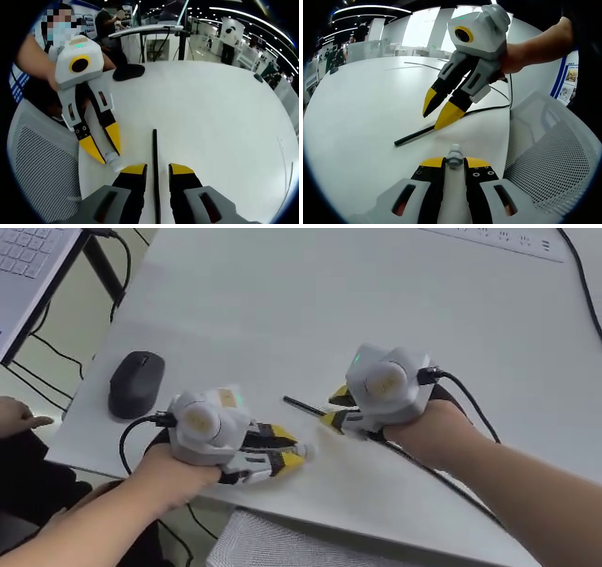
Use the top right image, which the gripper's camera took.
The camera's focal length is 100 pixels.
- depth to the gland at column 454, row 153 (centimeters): 12
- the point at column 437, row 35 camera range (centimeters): 256
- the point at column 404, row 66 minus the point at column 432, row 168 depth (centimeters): 41
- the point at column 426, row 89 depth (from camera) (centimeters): 30
